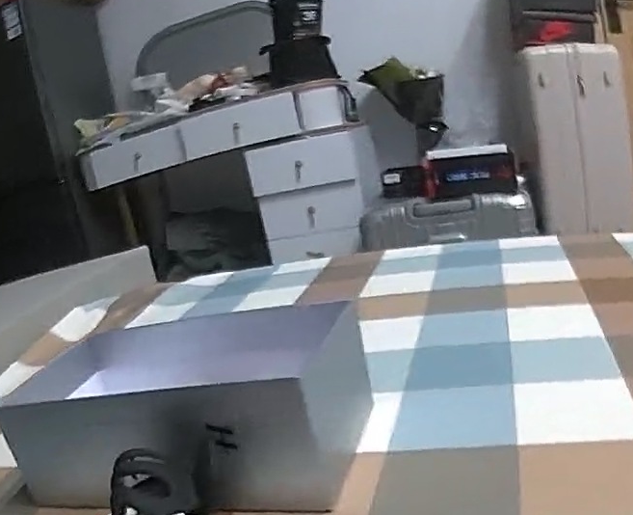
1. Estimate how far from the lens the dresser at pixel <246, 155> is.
I'd say 1874 millimetres.
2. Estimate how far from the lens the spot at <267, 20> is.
I'd say 2119 millimetres.
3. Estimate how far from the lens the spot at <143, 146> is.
I'd say 1949 millimetres.
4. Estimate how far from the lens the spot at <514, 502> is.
I'd say 214 millimetres.
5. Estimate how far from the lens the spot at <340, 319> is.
I'd say 281 millimetres.
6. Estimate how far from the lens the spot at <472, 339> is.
I'd say 382 millimetres.
